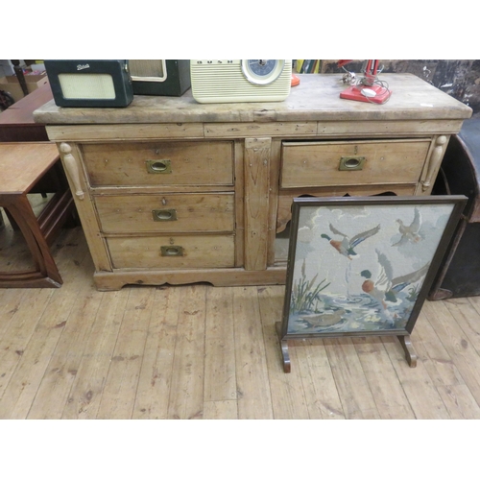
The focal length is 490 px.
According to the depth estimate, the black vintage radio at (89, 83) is 1.53 metres from the camera.
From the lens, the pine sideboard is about 1.69 metres away.
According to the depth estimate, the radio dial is 1.53 metres from the camera.
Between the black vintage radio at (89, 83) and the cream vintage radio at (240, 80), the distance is 0.47 metres.
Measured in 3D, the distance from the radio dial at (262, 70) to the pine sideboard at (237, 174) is 0.35 metres.
